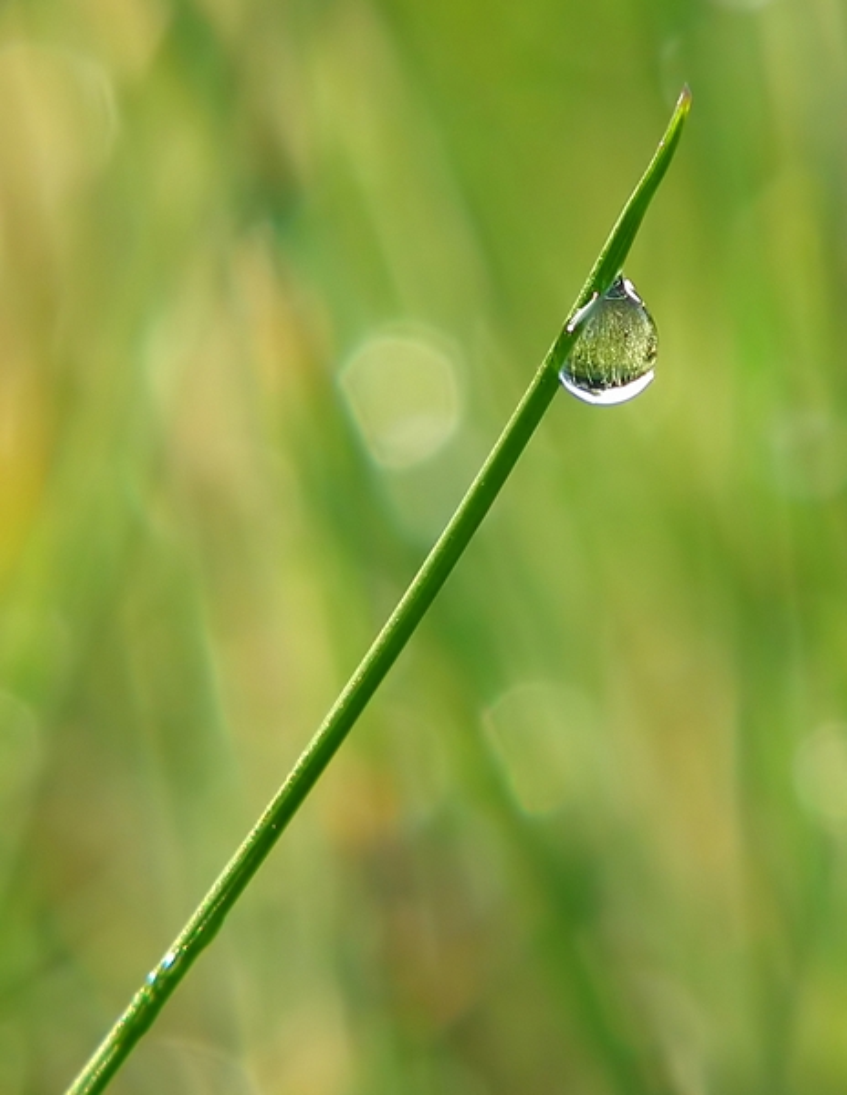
Distance of the grass blade near column 382, row 643 from the lens (cm)? Round it.
4

What's the distance from my viewpoint to the tiny water bead on stem near column 612, row 347 (cm)? Round it.
5

Estimate the camera's range to the surface at column 625, row 340. (Unit: cm) Round it.
5

